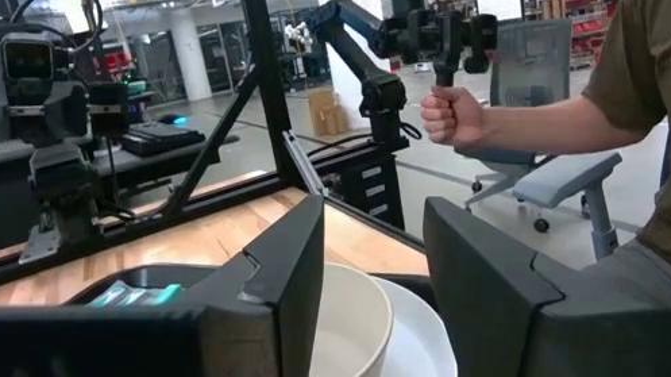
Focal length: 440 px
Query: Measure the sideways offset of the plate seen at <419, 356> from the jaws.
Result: It's 0.056 m to the right.
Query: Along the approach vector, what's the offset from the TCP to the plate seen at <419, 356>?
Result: Approx. 0.169 m.
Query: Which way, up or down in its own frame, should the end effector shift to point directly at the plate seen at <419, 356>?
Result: Move the gripper down.
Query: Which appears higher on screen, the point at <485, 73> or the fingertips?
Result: In the photo, the point at <485, 73> appears higher than the fingertips.
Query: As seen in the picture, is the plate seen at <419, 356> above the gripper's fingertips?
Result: No.
